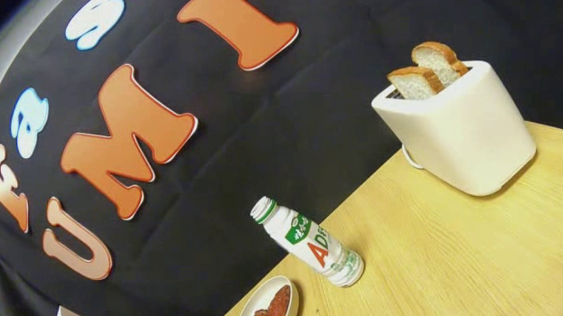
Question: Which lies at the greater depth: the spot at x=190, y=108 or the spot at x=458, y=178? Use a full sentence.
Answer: Comparing the spot at x=458, y=178 and the spot at x=190, y=108, the more distant object is the spot at x=190, y=108.

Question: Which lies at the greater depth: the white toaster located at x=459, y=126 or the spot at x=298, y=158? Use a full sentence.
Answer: Comparing the spot at x=298, y=158 and the white toaster located at x=459, y=126, the more distant object is the spot at x=298, y=158.

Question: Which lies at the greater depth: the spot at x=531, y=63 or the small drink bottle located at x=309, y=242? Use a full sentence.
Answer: Comparing the small drink bottle located at x=309, y=242 and the spot at x=531, y=63, the more distant object is the spot at x=531, y=63.

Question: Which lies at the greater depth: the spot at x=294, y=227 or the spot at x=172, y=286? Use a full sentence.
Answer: Comparing the spot at x=172, y=286 and the spot at x=294, y=227, the more distant object is the spot at x=172, y=286.

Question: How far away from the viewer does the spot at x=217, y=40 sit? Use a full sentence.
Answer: The spot at x=217, y=40 lies at roughly 59.9 cm from the camera.

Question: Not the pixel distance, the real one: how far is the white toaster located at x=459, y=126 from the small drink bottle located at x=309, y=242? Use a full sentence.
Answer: The white toaster located at x=459, y=126 and the small drink bottle located at x=309, y=242 are 24.2 cm apart.

